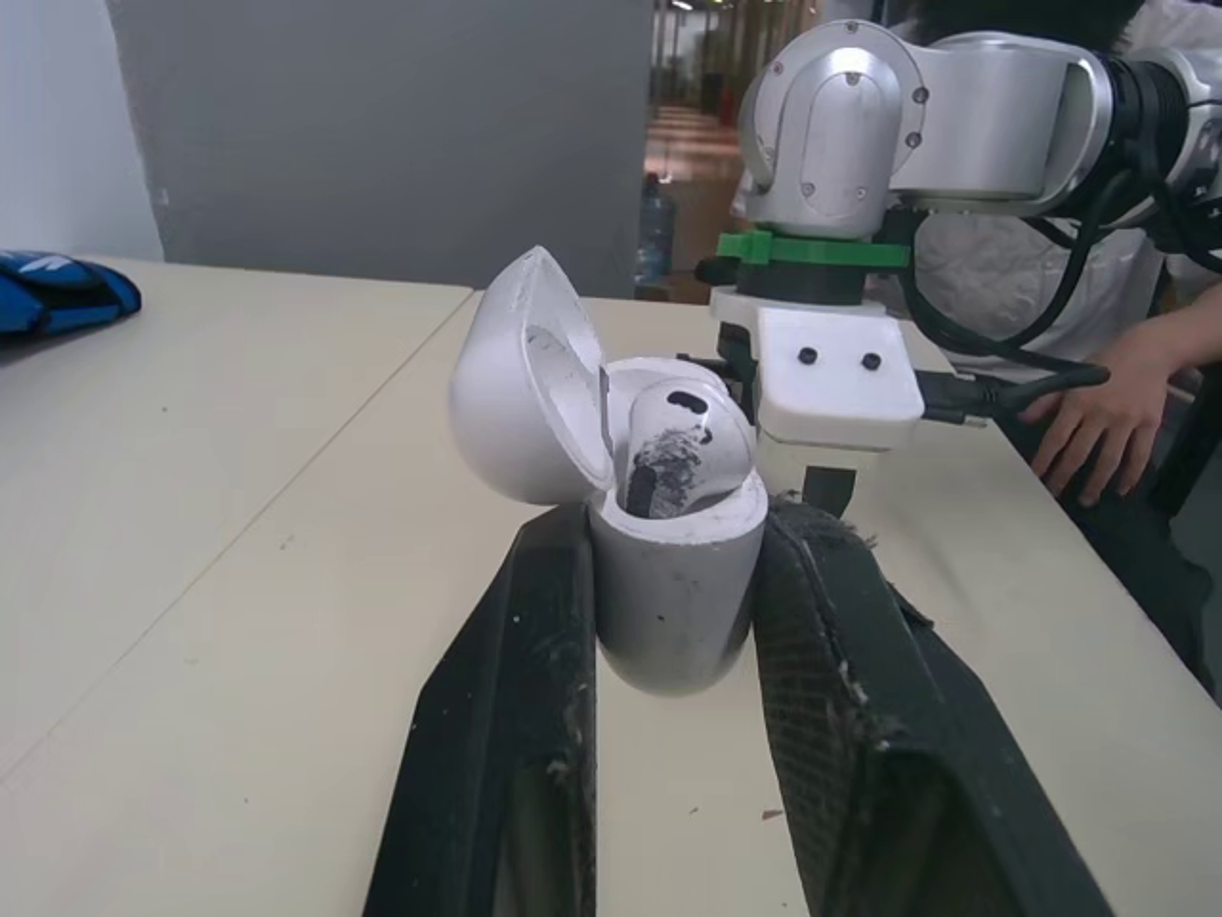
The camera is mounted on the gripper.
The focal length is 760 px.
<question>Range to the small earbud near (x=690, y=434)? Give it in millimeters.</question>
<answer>about 83 mm</answer>
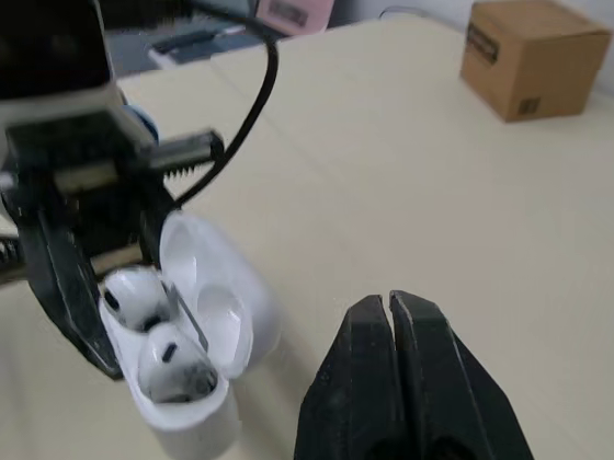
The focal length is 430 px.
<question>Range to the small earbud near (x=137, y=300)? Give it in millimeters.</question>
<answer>about 98 mm</answer>
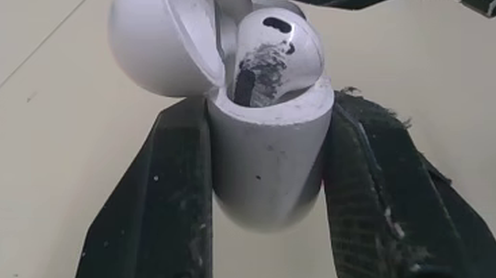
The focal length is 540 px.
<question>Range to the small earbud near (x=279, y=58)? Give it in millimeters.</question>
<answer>about 82 mm</answer>
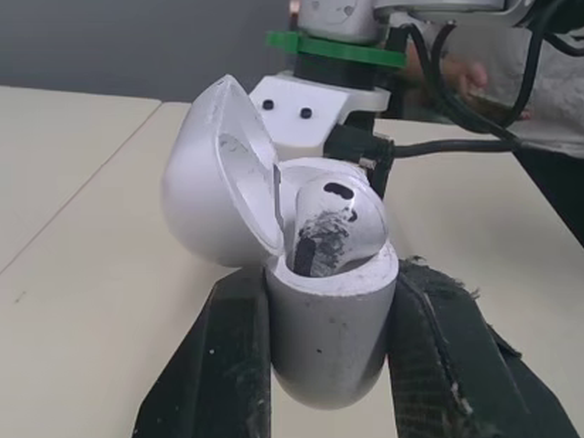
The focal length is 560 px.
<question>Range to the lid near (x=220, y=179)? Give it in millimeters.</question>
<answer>about 89 mm</answer>
